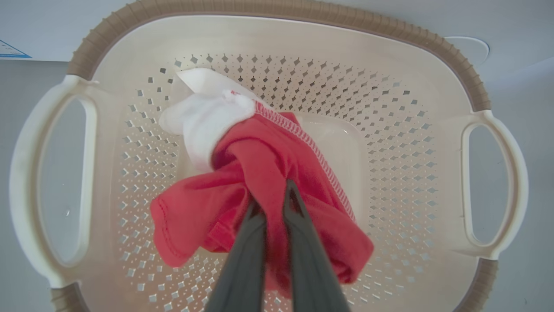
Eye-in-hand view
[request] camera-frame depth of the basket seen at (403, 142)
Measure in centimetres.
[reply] I'd say 18.4 cm.
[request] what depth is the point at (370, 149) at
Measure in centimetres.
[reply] Roughly 21.2 cm from the viewpoint.
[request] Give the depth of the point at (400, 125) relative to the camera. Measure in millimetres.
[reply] It's roughly 184 mm from the lens.
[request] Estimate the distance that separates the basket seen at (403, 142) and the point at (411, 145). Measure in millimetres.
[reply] About 7 mm.
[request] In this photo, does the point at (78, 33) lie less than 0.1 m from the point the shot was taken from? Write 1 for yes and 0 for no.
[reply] 0
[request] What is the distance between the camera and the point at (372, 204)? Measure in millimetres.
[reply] Its depth is about 208 mm.
